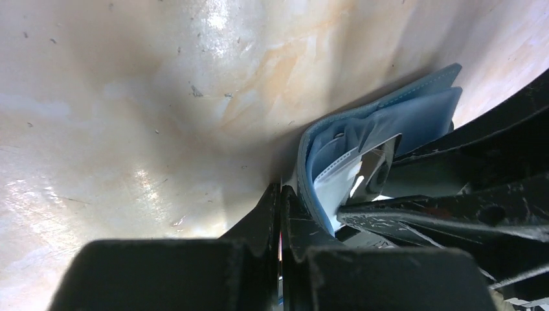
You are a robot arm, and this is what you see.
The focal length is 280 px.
In camera coordinates, the point at (146, 87) has a depth of 0.079 m.
In camera coordinates, the point at (256, 170) has a depth of 0.132 m.
Looking through the camera, the point at (311, 229) is about 0.086 m away.
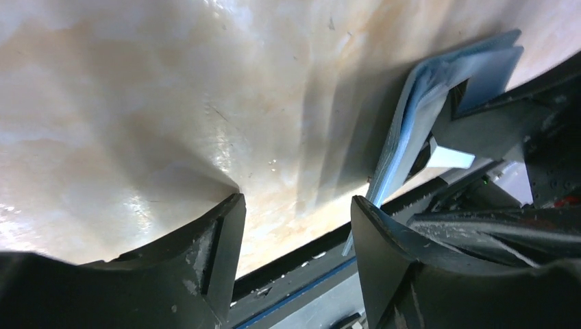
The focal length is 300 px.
In camera coordinates, the point at (412, 130) has a depth of 0.182 m.
In camera coordinates, the point at (342, 314) has a depth of 0.569 m.
Looking through the camera, the point at (379, 93) is about 0.158 m away.
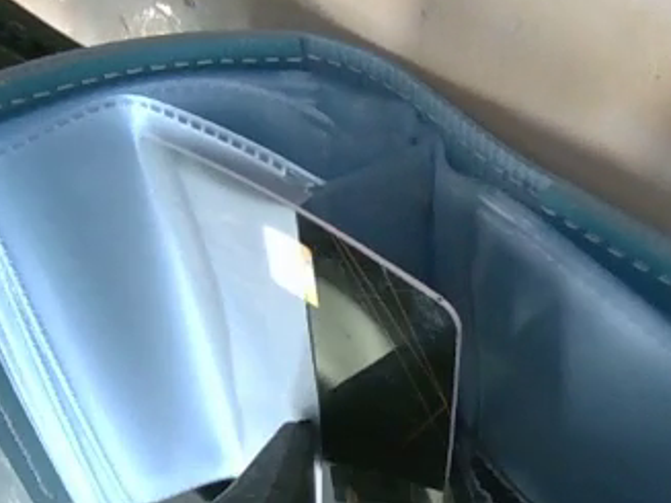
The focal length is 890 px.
In camera coordinates, the point at (427, 436) has a depth of 0.115 m.
In camera coordinates, the point at (150, 194) has a depth of 0.125 m.
Looking through the camera, the point at (522, 13) is about 0.098 m away.
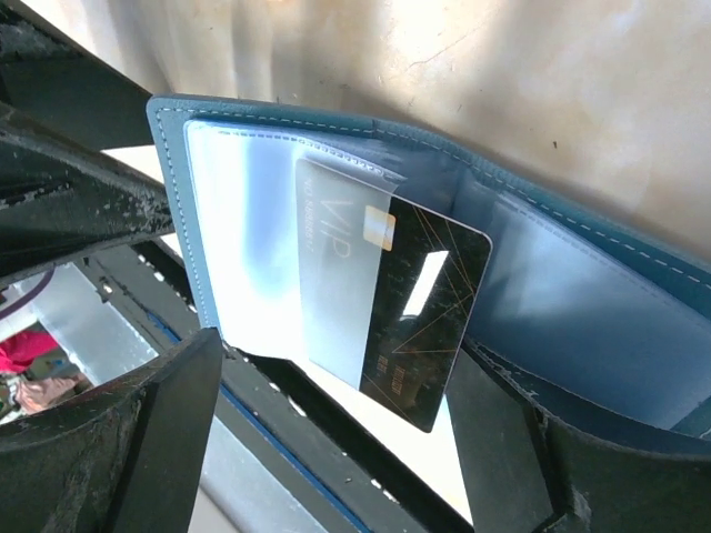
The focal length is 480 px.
In camera coordinates, the point at (169, 51) has a depth of 0.174 m.
In camera coordinates, the point at (382, 382) has a depth of 0.142 m.
Looking through the camera, the point at (548, 100) is about 0.097 m away.
